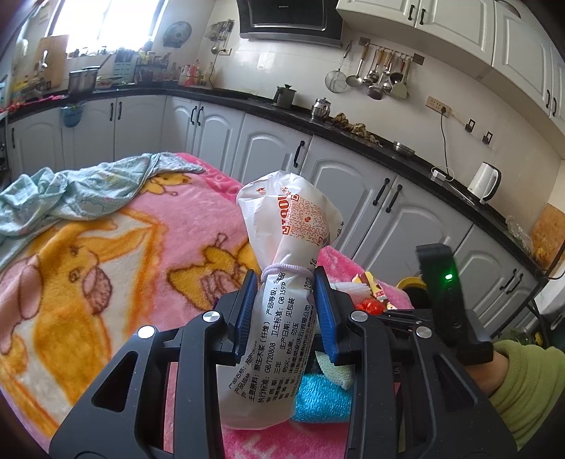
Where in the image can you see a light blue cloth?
(71,186)

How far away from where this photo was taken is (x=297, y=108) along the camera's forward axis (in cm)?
138.0

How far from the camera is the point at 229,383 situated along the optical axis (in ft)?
0.262

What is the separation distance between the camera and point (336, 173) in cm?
88.7

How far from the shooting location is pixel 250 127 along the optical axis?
1.027m

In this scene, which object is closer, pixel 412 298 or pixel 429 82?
pixel 412 298

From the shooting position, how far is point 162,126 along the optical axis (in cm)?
139.7

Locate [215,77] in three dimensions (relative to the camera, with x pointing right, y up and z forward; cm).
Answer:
(-63.9, 139.5, 165.3)

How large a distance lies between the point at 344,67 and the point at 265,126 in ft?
2.501

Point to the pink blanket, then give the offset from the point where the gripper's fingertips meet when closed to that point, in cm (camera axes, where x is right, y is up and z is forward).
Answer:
(105,254), offset (-27.0, -1.1, 11.9)

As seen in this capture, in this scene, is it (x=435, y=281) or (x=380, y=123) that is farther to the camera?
(x=380, y=123)

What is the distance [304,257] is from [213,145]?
4.150 feet

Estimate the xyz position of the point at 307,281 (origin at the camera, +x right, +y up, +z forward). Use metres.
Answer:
(0.012, -0.029, 0.107)

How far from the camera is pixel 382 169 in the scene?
776 mm

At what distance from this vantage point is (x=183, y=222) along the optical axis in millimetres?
373

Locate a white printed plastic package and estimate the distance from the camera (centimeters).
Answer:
(271, 347), 8.6 centimeters

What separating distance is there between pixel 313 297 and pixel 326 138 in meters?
0.860

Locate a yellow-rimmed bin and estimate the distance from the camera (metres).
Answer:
(409,284), 0.509 metres

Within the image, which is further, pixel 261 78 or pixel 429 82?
pixel 261 78

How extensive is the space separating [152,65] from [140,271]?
207.8 centimetres

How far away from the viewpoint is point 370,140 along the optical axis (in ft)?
3.600
